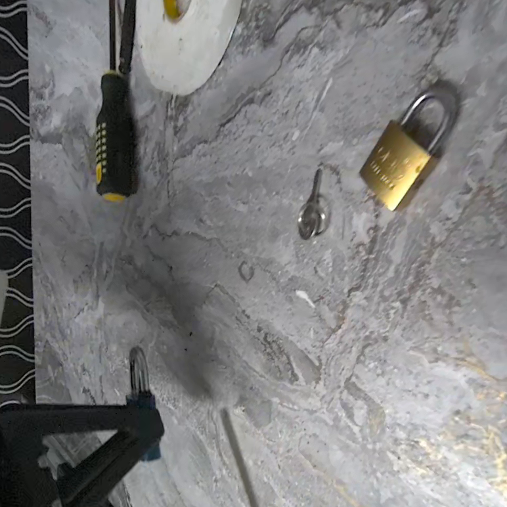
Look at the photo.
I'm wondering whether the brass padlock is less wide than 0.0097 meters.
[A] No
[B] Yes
[A]
